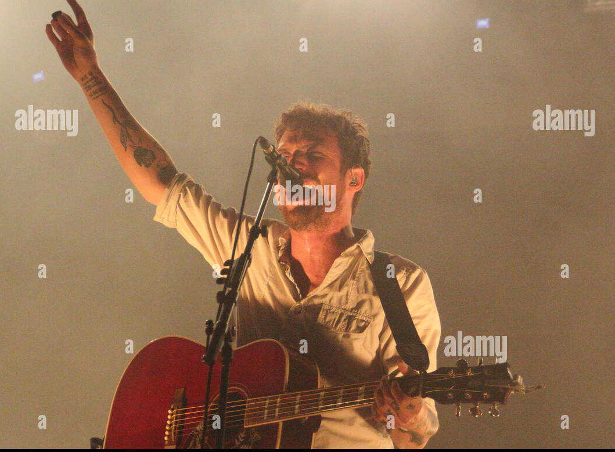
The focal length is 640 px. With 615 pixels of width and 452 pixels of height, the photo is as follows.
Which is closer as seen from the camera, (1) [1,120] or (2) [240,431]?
(2) [240,431]

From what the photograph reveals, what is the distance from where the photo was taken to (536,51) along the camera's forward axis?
134 inches

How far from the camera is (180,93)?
11.4 ft

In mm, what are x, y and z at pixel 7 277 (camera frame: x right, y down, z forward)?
(-1625, 277, 3448)

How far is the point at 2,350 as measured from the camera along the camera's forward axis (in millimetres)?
3411

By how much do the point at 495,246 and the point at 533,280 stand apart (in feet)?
0.85

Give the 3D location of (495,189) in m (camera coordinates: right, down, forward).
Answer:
(0.99, -0.19, 3.36)

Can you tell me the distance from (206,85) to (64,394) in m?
1.82

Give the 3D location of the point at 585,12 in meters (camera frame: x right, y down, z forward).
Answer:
(1.49, -1.14, 3.41)

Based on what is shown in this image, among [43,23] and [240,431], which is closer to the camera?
[240,431]

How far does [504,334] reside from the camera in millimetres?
3283

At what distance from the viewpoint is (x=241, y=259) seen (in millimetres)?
3034

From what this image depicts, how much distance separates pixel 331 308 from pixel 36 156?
1828 millimetres

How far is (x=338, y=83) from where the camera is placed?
3439 millimetres

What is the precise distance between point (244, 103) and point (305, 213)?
2.32 ft

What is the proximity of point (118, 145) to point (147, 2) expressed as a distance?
2.70 ft

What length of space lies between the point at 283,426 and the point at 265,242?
0.93 m

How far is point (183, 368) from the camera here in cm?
309

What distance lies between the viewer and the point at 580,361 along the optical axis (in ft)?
10.7
